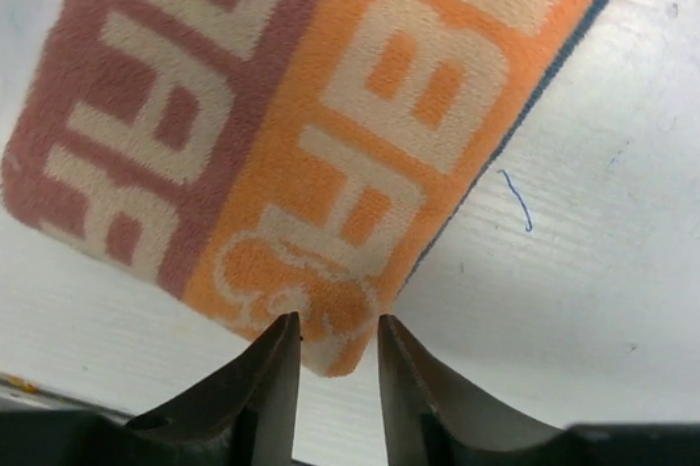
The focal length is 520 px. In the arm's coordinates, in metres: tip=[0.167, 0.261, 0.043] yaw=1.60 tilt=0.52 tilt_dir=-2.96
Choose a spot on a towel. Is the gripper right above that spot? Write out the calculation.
Towel: pixel (258, 122)
Where the gripper would land: (341, 309)
Gap right in the picture ≈ -0.022 m
Gap up in the picture ≈ 0.056 m
Picture right, in the arm's axes = (cos(yaw), sin(yaw)) = (cos(1.60), sin(1.60)) = (-0.029, 1.000)
Picture up, in the arm's axes = (-sin(yaw), cos(yaw)) = (-1.000, -0.029)
Move = gap right · picture right + gap up · picture up = -0.022 · (-0.029, 1.000) + 0.056 · (-1.000, -0.029) = (-0.055, -0.024) m
Goal = tip + move = (0.167, 0.261) + (-0.055, -0.024) = (0.112, 0.237) m
Length of the move = √((-0.055)² + (-0.024)²) = 0.060 m
Lined up (within 0.02 m)? 0.060 ≥ 0.02, so no
